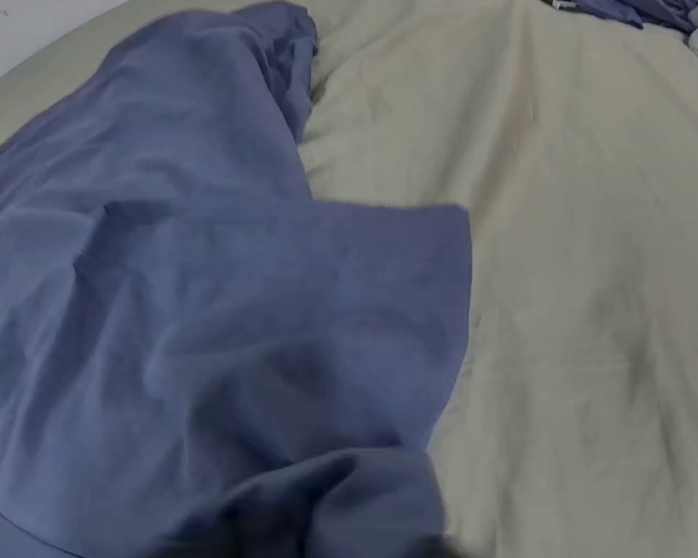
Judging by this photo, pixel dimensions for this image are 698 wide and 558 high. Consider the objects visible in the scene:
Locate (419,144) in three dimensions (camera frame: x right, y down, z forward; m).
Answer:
(0.039, -0.074, 0.218)

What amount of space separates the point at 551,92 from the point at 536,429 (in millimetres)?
223

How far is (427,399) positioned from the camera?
13.8cm

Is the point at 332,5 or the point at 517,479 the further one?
the point at 332,5

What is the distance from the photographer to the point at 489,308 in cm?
15.6

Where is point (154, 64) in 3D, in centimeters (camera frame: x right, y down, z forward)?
(-15.1, -18.4, 28.6)

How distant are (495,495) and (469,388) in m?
0.039

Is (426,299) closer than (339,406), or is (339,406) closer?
(339,406)

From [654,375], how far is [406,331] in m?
0.103

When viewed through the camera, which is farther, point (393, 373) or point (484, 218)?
point (484, 218)

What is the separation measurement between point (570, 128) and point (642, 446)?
7.11 inches

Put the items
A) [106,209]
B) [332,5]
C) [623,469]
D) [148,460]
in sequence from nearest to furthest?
1. [623,469]
2. [148,460]
3. [106,209]
4. [332,5]

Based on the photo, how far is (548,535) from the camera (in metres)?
0.107

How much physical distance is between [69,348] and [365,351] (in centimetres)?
14.4

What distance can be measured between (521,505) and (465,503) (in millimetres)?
20

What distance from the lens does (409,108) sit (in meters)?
0.240

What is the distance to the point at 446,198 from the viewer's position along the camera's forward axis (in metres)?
0.191

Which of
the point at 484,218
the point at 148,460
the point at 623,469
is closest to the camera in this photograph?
the point at 623,469

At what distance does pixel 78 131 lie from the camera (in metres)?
0.271

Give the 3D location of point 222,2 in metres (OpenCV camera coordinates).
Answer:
(-0.159, -0.396, 0.480)

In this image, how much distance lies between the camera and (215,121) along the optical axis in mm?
235

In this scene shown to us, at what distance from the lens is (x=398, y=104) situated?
244 mm

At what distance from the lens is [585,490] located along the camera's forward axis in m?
0.113
